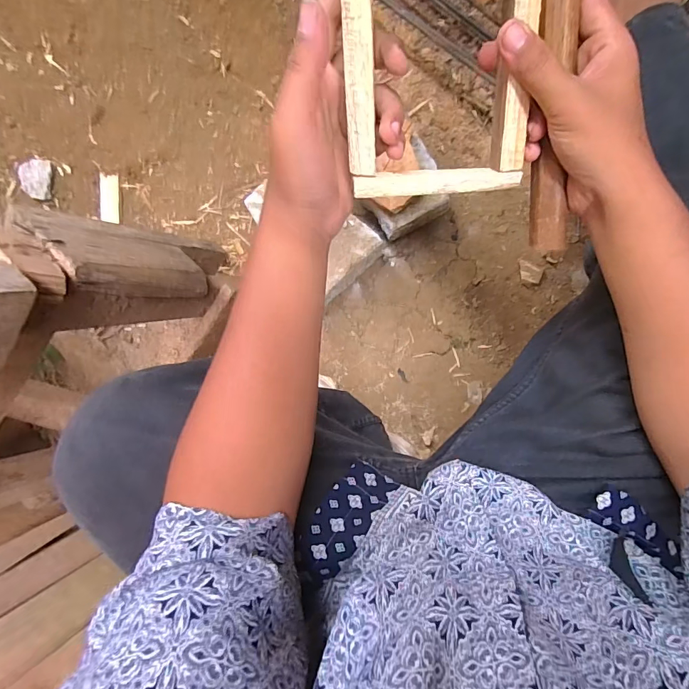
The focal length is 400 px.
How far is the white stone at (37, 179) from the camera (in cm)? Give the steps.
Opposite edges: (37, 157), (38, 201)
Real size ≈ 8.4 cm
Size in the image = √((38 − 37)² + (201 − 157)²) = 44 px
Depth = focal length × real size / size in the image = 400 × 8.4 / 44 = 76.4 cm
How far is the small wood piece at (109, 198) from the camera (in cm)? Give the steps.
Opposite edges: (109, 174), (110, 223)
Real size ≈ 9.4 cm
Size in the image = √((110 − 109)² + (223 − 174)²) = 49 px
Depth = focal length × real size / size in the image = 400 × 9.4 / 49 = 76.7 cm
